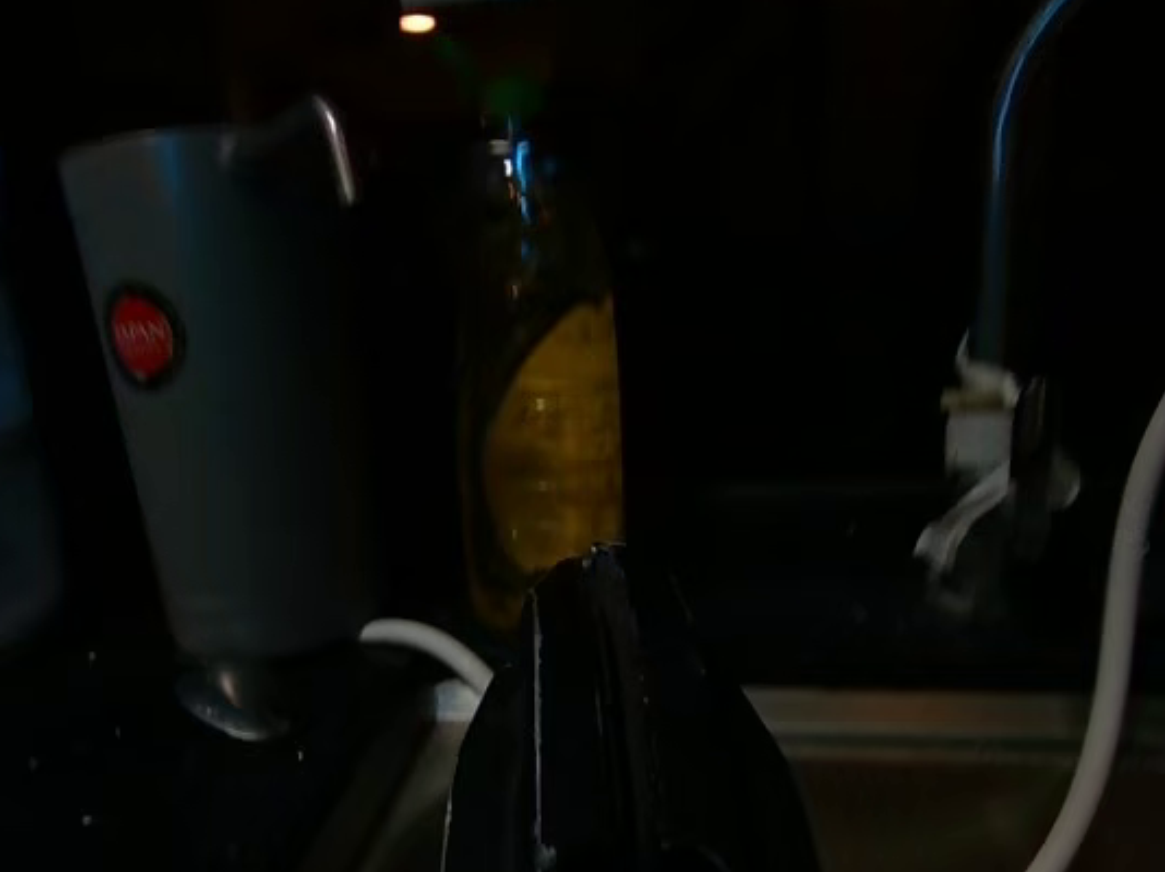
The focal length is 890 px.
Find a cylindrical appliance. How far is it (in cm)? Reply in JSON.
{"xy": [212, 225], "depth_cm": 36.8}
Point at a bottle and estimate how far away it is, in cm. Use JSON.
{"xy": [537, 404], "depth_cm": 42.8}
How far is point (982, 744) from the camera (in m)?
0.363
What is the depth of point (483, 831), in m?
0.068
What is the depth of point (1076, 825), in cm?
34.0
